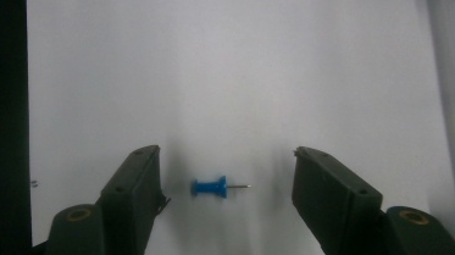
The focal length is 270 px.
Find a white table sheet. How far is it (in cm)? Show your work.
Position in the image: (238, 73)
Endpoints: (31, 146), (447, 146)
Size in pixels = 447 − 31 = 416 px
Real size ≈ 17.9 cm
Depth = focal length × real size ÷ size in pixels = 270 × 17.9 ÷ 416 = 11.6 cm
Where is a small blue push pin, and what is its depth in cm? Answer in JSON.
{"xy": [211, 187], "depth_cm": 11.0}
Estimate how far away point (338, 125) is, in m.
0.113
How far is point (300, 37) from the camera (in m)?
0.116
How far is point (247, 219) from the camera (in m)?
0.111
